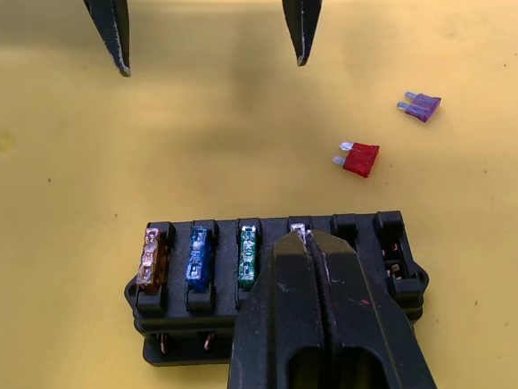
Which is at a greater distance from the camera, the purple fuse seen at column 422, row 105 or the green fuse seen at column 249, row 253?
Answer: purple fuse
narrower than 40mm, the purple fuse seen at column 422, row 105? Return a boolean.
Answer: True
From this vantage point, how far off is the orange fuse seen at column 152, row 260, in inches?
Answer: 4.3
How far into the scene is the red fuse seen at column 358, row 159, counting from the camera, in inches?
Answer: 6.2
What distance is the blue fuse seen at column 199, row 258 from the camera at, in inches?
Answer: 4.3
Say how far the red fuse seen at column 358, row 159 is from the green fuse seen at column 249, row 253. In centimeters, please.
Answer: 7.5
